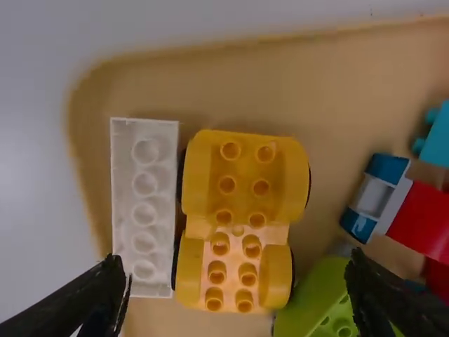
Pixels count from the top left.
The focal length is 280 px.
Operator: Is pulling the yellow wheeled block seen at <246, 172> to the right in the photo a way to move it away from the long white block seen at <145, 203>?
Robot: yes
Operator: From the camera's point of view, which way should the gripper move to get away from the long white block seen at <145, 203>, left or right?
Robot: right
